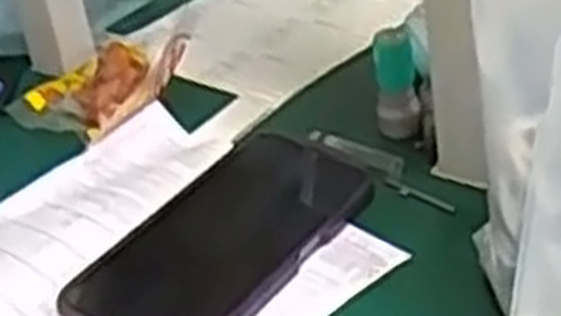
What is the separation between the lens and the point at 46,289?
1.939 ft

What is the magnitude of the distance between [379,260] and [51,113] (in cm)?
25.8

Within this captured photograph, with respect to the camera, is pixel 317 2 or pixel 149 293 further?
pixel 317 2

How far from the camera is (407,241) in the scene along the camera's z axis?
1.960ft

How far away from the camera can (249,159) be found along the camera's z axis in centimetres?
64.0

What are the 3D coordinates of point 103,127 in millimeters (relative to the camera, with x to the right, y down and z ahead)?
(-102, -17, 702)

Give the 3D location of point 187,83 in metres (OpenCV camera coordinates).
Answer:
(-0.056, -0.045, 0.737)

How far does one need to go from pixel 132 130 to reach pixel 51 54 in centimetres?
12.2

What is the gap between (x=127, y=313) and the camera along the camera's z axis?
1.809 ft

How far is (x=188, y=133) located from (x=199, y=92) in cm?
4.3

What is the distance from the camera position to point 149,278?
568 millimetres

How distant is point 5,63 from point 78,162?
5.67 inches

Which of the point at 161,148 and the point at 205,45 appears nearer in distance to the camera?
the point at 161,148

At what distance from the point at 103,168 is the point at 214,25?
7.02 inches

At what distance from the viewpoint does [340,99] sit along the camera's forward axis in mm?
727

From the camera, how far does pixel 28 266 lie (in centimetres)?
61.1

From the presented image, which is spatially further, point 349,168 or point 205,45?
point 205,45

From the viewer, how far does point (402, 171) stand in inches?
25.17

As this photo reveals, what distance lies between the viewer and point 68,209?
64.9 centimetres

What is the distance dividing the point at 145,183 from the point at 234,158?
0.169ft

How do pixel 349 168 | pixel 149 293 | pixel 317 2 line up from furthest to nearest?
pixel 317 2
pixel 349 168
pixel 149 293

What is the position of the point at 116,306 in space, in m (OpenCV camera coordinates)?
(-0.075, 0.069, 0.556)

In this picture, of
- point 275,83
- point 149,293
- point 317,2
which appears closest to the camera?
point 149,293
